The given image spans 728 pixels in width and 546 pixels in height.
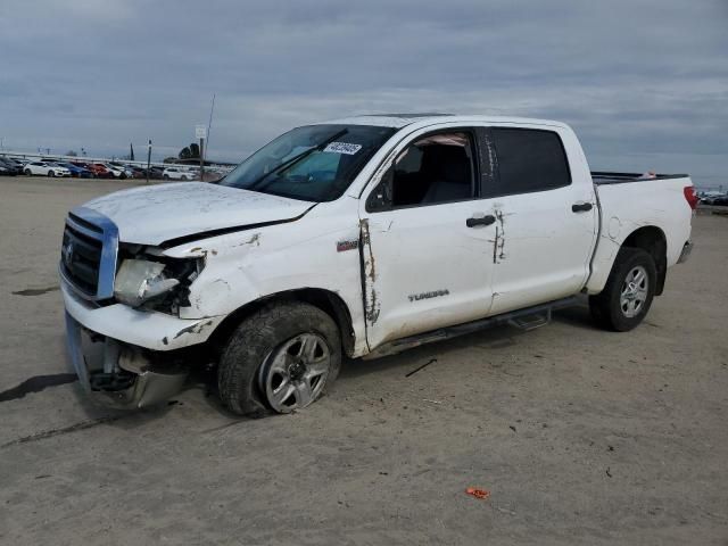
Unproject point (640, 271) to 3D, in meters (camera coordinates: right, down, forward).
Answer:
(2.59, -0.02, 6.23)

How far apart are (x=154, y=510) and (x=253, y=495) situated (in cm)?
47

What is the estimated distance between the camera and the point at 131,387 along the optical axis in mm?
3711

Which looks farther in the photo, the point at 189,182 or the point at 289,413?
the point at 189,182

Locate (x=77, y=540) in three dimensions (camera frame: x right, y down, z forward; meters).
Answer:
(-1.24, 1.16, 2.88)

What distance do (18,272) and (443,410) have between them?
20.1ft

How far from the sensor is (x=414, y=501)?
10.7 feet

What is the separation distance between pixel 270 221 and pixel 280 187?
79cm

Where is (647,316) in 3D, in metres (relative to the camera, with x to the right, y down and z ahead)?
(3.01, 0.46, 7.07)

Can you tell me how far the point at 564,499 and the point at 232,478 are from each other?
5.53ft

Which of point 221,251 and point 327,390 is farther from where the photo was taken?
point 327,390

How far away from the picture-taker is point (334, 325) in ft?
13.7

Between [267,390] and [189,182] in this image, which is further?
[189,182]

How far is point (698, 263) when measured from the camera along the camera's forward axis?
11227 mm

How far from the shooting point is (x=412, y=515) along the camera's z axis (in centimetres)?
314

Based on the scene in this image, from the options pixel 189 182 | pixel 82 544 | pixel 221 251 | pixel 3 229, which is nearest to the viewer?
pixel 82 544

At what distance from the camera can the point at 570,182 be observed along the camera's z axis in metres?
5.50

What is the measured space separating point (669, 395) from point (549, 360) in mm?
989

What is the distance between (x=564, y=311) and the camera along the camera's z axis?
7.18 meters

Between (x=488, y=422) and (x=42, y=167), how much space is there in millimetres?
56386

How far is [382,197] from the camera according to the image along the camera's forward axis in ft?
14.2

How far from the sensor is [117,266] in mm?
3744

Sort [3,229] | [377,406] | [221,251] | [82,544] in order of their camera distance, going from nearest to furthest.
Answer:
[82,544], [221,251], [377,406], [3,229]
